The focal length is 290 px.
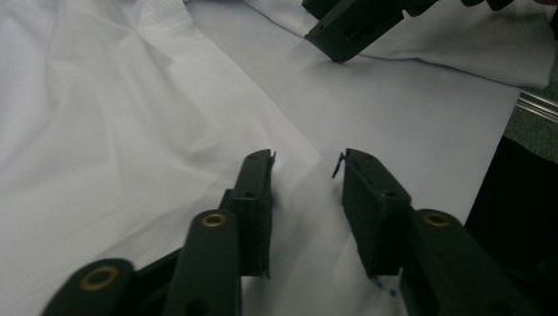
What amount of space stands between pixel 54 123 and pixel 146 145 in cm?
4.7

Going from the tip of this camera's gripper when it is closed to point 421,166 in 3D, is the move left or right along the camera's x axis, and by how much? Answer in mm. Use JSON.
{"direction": "right", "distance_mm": 50}

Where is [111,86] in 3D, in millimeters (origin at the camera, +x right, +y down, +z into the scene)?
(-85, -36, 143)

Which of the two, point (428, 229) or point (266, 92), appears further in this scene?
point (266, 92)

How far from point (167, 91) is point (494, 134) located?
0.155 meters

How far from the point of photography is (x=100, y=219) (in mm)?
109

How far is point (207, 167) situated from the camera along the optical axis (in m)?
0.101

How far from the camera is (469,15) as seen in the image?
0.167 meters

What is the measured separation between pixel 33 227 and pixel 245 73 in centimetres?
11.2

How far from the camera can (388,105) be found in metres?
0.139

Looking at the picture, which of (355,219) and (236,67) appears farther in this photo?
(236,67)

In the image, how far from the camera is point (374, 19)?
5.04 inches

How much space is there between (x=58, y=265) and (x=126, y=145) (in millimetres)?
51

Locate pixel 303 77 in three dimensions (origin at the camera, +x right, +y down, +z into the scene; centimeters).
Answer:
(1.2, -4.2, 14.9)

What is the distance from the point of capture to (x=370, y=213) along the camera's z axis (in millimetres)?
76

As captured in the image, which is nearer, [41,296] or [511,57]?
[41,296]

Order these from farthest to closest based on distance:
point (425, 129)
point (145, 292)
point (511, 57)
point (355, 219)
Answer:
1. point (511, 57)
2. point (425, 129)
3. point (355, 219)
4. point (145, 292)

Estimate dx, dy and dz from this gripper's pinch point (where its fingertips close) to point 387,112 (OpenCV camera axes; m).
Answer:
(0.042, -0.029, 0.023)

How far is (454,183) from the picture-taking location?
117 millimetres

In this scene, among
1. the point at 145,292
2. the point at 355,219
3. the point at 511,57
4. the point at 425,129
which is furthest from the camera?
the point at 511,57

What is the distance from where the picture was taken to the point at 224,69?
151mm

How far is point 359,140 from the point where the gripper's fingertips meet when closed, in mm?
28

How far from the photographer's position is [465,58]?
15.0 cm

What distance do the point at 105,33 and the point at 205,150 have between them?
0.112m

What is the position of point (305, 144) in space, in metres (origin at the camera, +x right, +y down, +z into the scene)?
(0.010, -0.005, 0.109)

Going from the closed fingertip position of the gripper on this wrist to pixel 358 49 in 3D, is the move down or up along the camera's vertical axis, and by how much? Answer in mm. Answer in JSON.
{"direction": "up", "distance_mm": 61}

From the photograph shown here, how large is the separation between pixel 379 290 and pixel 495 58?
14.4cm
